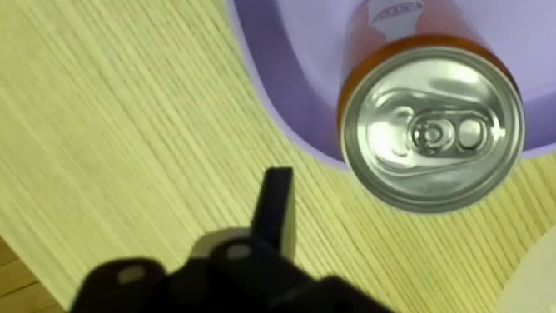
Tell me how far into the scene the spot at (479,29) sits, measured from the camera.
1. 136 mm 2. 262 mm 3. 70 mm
2
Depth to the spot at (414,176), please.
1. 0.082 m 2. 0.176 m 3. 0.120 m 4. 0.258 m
2
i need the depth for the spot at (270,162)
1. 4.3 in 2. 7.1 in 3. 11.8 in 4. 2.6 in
3
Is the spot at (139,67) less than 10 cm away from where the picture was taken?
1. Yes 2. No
2
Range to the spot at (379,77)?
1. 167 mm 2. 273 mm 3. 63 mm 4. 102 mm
1
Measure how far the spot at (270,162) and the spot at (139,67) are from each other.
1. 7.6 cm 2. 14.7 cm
1
